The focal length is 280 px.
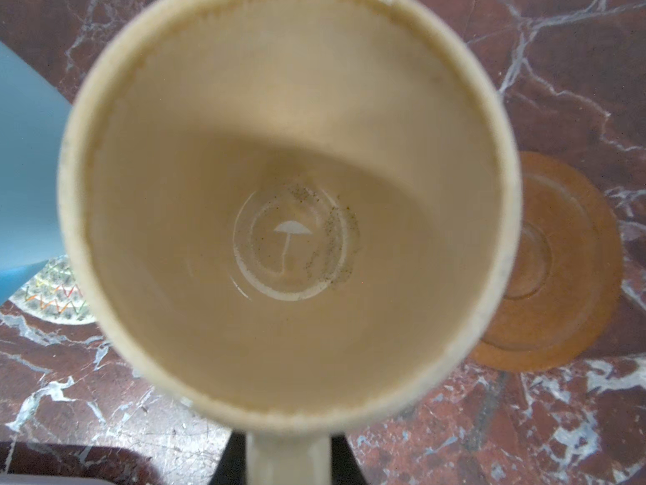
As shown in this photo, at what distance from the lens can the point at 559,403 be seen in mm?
180

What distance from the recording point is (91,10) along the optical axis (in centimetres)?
14.6

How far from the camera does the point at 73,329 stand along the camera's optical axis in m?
0.14

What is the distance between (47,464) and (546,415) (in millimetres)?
279

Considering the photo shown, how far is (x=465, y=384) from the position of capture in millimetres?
172

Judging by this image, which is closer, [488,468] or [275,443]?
[275,443]

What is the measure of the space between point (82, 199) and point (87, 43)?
0.17 meters

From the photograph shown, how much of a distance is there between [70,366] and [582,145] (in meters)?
0.32

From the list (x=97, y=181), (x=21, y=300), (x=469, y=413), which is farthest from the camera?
(x=469, y=413)

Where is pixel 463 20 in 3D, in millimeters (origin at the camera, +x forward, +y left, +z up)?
(179, -81, 122)

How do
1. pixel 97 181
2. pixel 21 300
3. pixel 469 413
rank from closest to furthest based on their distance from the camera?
pixel 97 181 < pixel 21 300 < pixel 469 413

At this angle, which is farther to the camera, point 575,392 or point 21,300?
point 575,392

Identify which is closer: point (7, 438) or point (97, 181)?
point (97, 181)

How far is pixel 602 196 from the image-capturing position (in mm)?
176

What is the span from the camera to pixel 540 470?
0.18m

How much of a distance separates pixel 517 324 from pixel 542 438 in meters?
0.07

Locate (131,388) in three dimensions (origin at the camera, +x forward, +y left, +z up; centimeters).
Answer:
(14.3, 10.6, -7.6)

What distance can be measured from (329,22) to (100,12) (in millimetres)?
175

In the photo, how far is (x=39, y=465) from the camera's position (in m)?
0.13

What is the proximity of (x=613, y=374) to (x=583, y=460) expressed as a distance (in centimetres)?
4.8

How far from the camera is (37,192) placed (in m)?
0.08

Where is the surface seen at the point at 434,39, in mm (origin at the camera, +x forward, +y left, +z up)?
(59, -21, 37)

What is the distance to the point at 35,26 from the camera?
5.53 inches
